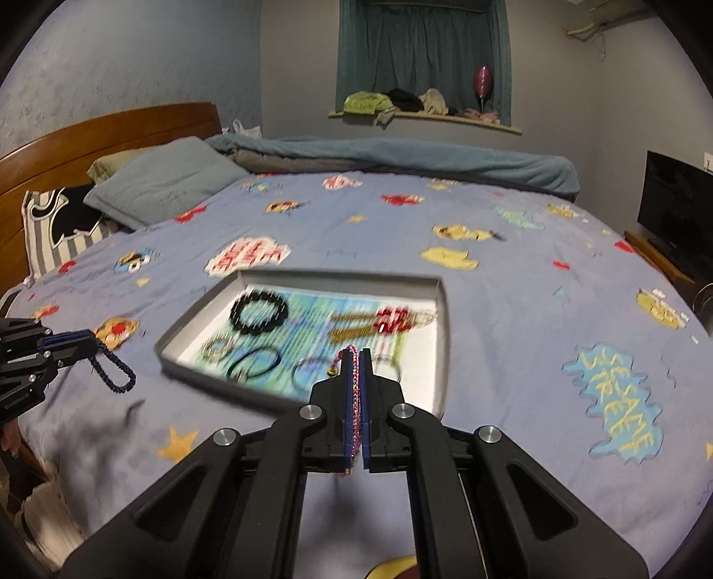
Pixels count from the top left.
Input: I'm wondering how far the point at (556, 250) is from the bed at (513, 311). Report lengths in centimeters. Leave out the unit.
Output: 29
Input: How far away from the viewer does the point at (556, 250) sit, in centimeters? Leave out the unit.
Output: 46
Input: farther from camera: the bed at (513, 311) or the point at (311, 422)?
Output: bed at (513, 311)
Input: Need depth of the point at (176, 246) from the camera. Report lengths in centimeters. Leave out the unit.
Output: 54
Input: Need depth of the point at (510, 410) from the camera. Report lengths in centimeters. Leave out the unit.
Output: 19
